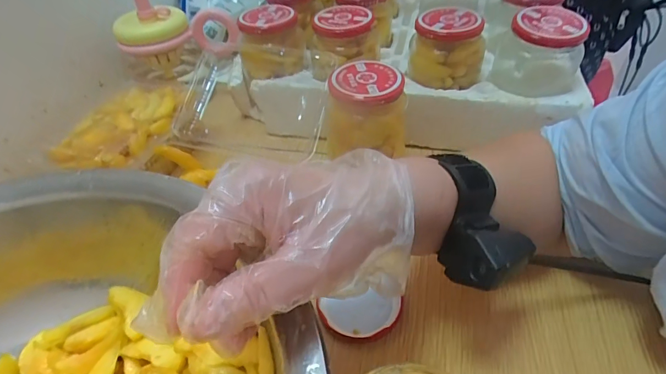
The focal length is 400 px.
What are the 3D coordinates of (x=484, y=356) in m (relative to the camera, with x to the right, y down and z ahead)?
(0.117, 0.131, 0.309)

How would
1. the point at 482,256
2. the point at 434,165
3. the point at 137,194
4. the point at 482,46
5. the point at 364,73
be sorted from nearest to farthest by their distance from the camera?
the point at 482,256
the point at 434,165
the point at 137,194
the point at 364,73
the point at 482,46

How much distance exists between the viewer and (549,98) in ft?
1.355

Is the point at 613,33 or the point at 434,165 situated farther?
the point at 613,33

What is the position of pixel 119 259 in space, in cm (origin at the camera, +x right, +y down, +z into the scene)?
(-17.7, 6.1, 33.1)

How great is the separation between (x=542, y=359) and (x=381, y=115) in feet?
0.780

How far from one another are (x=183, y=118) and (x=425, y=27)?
292 mm

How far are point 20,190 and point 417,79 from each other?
0.383 metres

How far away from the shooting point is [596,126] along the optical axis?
0.903 ft

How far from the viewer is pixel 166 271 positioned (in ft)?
0.570

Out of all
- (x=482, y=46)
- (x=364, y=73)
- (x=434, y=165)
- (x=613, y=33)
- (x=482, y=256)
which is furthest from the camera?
(x=613, y=33)

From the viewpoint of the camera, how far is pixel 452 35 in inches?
16.10

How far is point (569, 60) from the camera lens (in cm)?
40.2

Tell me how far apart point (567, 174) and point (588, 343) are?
0.442 ft

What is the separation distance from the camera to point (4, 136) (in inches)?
17.57

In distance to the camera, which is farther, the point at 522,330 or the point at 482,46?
the point at 482,46

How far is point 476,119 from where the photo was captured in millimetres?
439

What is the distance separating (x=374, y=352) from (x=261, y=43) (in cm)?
35.5

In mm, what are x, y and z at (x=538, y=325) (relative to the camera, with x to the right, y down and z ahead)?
(166, 112, 322)

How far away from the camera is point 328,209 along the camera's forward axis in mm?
186

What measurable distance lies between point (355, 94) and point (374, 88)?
0.022 m

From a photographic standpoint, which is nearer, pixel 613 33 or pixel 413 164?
pixel 413 164

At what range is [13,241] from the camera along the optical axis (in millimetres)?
313
